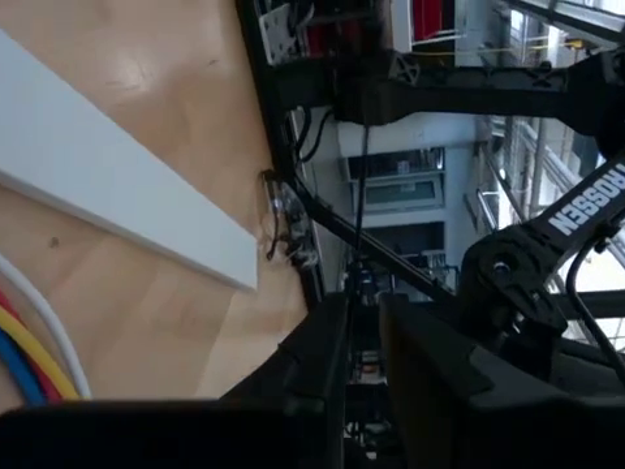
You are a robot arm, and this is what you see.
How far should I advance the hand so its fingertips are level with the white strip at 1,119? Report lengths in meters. about 0.055 m
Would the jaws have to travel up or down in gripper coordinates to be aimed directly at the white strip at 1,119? up
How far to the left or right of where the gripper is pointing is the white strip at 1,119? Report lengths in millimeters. left 125 mm
